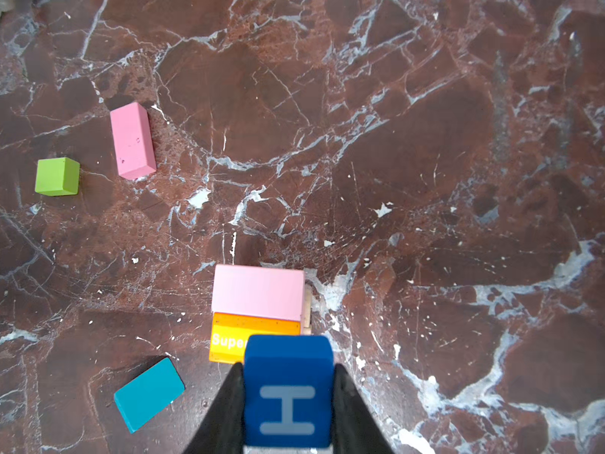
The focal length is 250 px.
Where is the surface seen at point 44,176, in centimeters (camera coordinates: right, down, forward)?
(-24.3, -4.5, 22.4)

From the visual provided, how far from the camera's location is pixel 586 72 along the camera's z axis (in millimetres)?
214

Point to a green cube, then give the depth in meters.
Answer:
(56,177), 0.222 meters

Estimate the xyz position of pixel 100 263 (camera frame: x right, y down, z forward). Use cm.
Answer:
(-18.7, 3.2, 22.4)

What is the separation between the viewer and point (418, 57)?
0.226 metres

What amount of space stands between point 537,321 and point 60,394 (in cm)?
38.6

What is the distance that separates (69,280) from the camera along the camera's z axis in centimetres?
22.4

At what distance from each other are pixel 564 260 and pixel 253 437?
0.236m

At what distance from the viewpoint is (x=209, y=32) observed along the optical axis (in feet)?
0.809

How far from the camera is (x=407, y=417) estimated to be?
0.189 metres

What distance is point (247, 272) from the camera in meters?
0.167

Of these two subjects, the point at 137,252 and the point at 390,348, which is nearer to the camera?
the point at 390,348

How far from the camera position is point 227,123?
9.13 inches

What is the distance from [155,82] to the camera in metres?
0.244

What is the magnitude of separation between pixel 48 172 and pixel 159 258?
0.133 meters

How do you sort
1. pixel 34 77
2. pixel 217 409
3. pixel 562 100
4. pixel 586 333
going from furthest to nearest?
pixel 34 77
pixel 562 100
pixel 586 333
pixel 217 409

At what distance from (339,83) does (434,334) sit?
0.205 m

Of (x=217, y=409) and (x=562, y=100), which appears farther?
(x=562, y=100)
